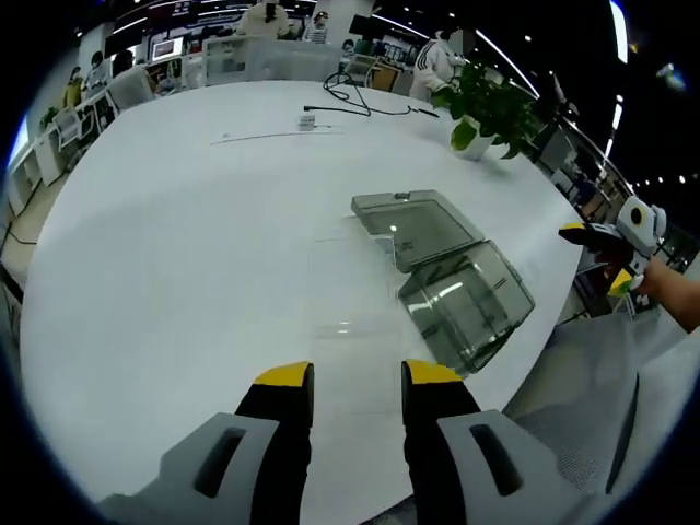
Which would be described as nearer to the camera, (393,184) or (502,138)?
(393,184)

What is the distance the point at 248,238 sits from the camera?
0.24 metres

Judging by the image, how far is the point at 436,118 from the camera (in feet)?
2.88

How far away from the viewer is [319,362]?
184 millimetres

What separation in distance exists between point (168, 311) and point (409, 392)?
21.8cm

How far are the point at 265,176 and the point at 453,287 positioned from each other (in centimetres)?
30.6

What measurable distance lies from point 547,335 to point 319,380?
1.226ft

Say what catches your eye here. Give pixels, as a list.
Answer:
- open smoky-clear plastic box (465, 301)

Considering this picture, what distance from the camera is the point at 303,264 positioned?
24.0 cm

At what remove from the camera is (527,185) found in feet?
2.48

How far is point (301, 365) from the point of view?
0.10 m

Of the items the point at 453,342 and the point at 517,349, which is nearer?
the point at 453,342

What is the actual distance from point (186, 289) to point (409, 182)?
389 mm

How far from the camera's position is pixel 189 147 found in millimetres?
315

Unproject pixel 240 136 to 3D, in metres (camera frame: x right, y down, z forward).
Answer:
(-0.227, -0.248, 0.366)

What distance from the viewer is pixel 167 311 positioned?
0.538ft

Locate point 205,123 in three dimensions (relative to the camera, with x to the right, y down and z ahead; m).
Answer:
(-0.350, -0.324, 0.381)

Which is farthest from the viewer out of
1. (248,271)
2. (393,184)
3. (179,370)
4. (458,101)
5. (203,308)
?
(458,101)
